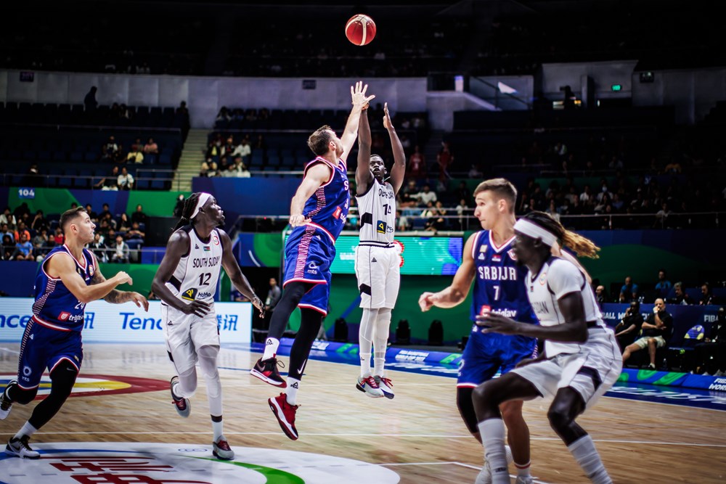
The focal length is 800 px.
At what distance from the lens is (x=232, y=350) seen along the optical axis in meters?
20.3

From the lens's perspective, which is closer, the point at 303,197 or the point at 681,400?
the point at 303,197

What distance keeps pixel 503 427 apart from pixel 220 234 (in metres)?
3.34

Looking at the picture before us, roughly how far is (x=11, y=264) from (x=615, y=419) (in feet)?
62.1

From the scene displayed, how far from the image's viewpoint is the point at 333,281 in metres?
24.7

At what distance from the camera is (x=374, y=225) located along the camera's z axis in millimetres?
9352

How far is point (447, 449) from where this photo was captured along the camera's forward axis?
7.60m

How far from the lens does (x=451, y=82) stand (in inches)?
1297

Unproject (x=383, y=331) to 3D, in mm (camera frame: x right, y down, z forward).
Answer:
(244, 1062, 9438)

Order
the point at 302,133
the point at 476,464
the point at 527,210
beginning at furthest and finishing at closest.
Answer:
the point at 302,133
the point at 527,210
the point at 476,464

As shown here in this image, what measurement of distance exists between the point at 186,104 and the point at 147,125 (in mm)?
2596

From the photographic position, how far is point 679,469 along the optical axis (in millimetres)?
6863

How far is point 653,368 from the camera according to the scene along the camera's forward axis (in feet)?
51.0

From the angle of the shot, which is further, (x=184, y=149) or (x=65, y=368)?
(x=184, y=149)

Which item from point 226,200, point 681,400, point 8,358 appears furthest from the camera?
point 226,200

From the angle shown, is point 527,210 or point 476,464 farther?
point 527,210

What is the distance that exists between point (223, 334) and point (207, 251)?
1619 cm

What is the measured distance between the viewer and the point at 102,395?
36.8ft

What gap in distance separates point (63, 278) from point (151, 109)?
27444 mm

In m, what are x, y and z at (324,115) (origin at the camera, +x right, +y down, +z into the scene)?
(-1.59, -5.21, 32.78)

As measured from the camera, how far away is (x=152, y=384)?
42.0 ft

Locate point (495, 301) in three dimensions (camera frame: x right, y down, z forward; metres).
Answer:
(1.00, 0.45, 6.05)

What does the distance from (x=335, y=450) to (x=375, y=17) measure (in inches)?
1338
